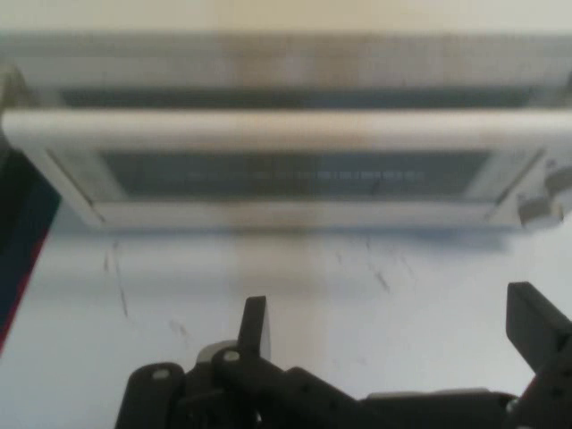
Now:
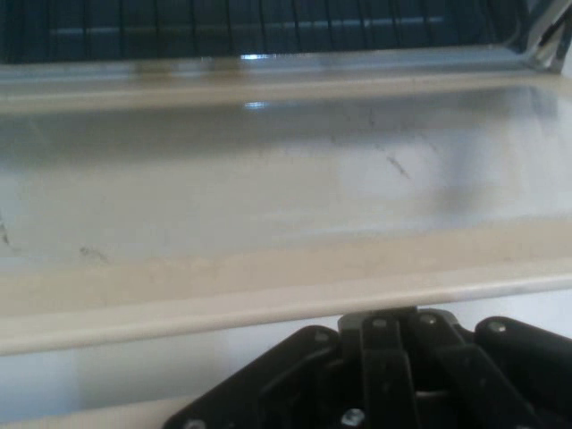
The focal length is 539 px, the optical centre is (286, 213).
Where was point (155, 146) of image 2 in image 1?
[221, 255]
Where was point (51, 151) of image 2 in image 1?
[158, 255]
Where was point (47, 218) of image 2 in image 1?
[152, 298]
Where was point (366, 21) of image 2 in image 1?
[370, 178]
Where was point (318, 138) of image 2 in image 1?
[329, 256]
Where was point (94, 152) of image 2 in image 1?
[183, 257]
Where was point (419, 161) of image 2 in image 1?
[398, 278]
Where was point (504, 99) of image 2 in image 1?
[468, 237]
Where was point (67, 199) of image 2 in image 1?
[164, 287]
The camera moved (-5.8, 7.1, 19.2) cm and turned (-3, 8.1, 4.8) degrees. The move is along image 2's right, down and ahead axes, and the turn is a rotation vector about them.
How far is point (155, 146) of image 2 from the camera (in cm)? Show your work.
Match in image 1: (221, 255)
Lens distortion: small
Corrected for the turn = (221, 255) rotated by (3, -8.1, -4.8) degrees = (145, 236)
Parallax in y = 236 - 146 = 90 px
Pixels from centre = 236 - 213 = 23 px
Depth = (focal length · move down - pixels from centre · move ahead) / parallax = (539 · 7.1 - 23 · 19.2) / 90 = (3826.9 - 441.6) / 90 = 3385.3 / 90 = 37.6 cm
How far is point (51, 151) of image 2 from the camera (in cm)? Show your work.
Match in image 1: (158, 255)
Lens distortion: small
Corrected for the turn = (158, 255) rotated by (3, -8.1, -4.8) degrees = (78, 242)
Parallax in y = 242 - 151 = 91 px
Pixels from centre = 242 - 213 = 29 px
Depth = (focal length · move down - pixels from centre · move ahead) / parallax = (539 · 7.1 - 29 · 19.2) / 91 = (3826.9 - 556.8) / 91 = 3270.1 / 91 = 35.9 cm
